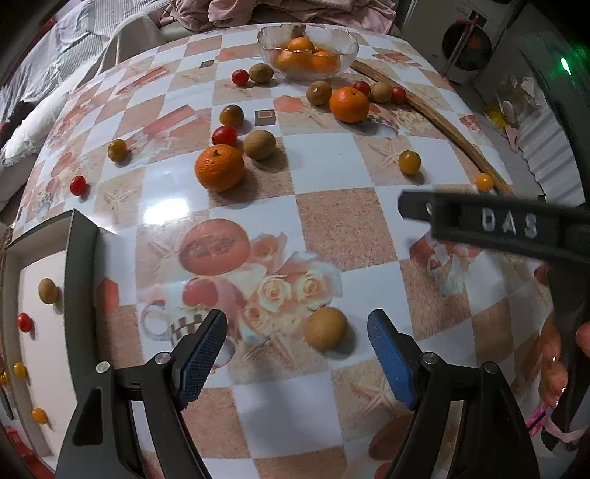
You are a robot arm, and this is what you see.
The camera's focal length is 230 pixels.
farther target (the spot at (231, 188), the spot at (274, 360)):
The spot at (231, 188).
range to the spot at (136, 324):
131 mm.
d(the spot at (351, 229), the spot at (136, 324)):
175 mm.
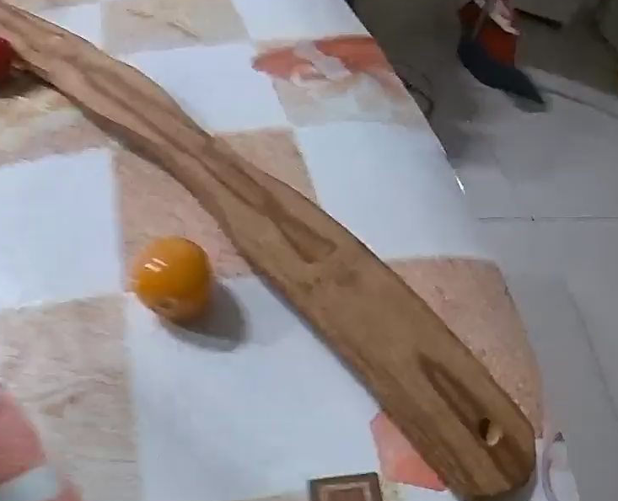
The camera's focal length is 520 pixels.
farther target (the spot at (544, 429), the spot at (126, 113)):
The spot at (126, 113).
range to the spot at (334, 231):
169 mm.
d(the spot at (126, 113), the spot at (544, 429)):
188 mm.
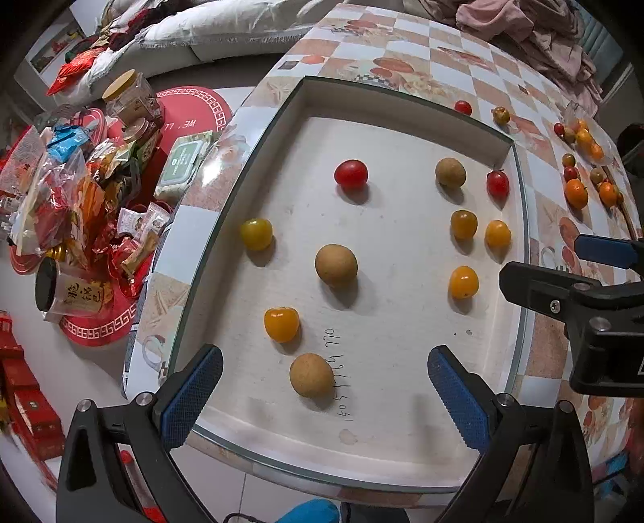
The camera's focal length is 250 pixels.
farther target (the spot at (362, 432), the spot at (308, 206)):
The spot at (308, 206).
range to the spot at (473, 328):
153 mm.
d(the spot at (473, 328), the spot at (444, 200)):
101 mm.
